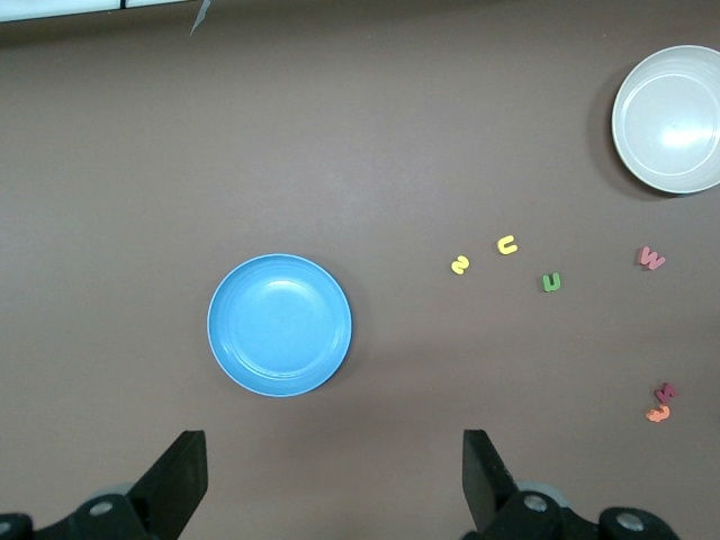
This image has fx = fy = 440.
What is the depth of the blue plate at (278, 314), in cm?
61.2
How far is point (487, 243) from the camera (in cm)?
61.7
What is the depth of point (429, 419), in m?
0.629
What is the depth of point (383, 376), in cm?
62.7
